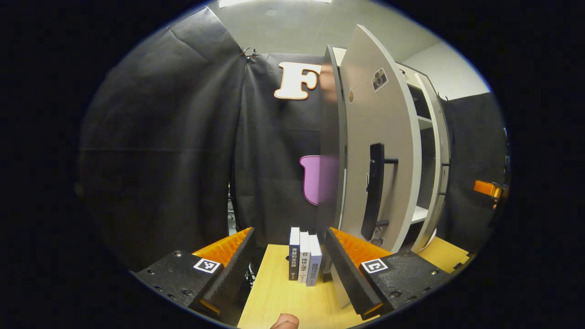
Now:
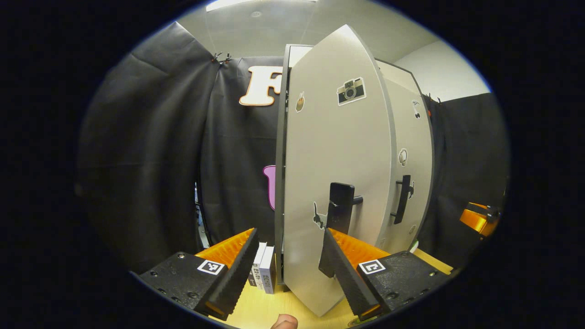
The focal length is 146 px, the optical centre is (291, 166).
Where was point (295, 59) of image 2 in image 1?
[340, 59]
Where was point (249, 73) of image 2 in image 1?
[280, 68]
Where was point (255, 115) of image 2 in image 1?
[290, 108]
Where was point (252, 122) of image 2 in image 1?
[287, 114]
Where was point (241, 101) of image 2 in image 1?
[276, 94]
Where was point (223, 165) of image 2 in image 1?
[258, 156]
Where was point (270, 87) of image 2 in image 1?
[303, 83]
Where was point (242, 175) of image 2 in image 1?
[278, 166]
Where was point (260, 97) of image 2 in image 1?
[294, 91]
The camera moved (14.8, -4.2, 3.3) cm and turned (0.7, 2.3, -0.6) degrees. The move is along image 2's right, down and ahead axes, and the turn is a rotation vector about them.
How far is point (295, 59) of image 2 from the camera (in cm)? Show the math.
Same point in image 1: (340, 59)
Lens distortion: too large to triangulate
Depth by eye ≈ 32.8 cm
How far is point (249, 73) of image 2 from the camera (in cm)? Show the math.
Same point in image 1: (280, 68)
Lens distortion: too large to triangulate
Depth by eye ≈ 62.6 cm
